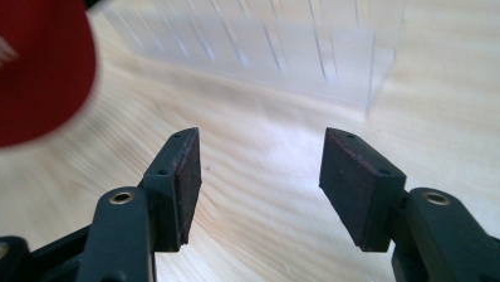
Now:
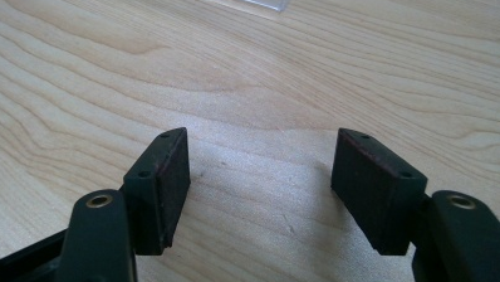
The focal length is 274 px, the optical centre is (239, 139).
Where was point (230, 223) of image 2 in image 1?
[331, 279]
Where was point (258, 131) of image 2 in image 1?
hidden
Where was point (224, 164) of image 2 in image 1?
[326, 235]
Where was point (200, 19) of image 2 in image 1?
[304, 119]
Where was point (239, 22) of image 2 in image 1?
[333, 120]
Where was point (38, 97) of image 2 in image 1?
[206, 182]
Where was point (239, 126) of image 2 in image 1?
hidden
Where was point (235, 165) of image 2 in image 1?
[334, 237]
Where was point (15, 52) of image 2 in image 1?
hidden
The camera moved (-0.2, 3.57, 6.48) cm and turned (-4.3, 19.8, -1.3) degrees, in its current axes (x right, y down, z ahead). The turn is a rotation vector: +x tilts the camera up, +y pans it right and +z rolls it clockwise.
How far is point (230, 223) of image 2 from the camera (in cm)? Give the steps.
Match in image 1: (331, 279)
Lens distortion: small
Corrected for the turn = (331, 279) rotated by (4.3, -19.8, 1.3) degrees = (229, 249)
Shift in y = 249 - 223 = 26 px
Pixels from centre = 249 - 139 = 110 px
Depth = (focal length * move down - pixels from centre * move ahead) / shift = (274 * 3.57 - 110 * 6.48) / 26 = (978.18 - 712.8) / 26 = 265.38 / 26 = 10.2 cm
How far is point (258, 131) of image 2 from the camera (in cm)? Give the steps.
Match in image 1: hidden, so can't triangulate
Depth ~ 12.0 cm
